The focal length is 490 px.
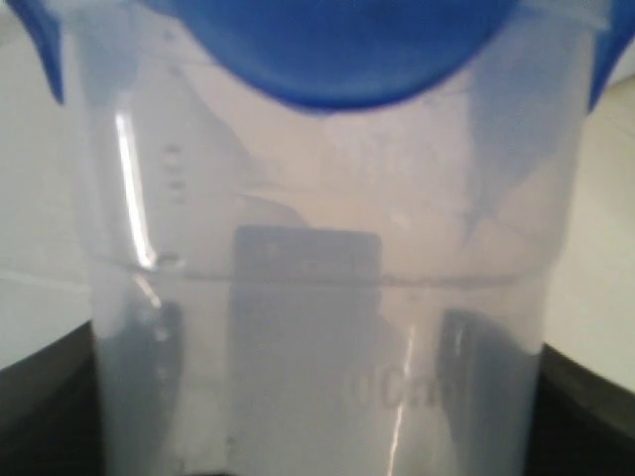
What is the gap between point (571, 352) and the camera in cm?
26.5

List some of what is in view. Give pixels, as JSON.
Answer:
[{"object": "blue lid", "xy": [327, 51]}, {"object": "clear container", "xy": [317, 297]}]

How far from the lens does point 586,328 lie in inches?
9.54

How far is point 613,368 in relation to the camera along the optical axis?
24.8cm

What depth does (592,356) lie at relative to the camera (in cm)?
25.5

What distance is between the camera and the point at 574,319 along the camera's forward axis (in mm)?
246
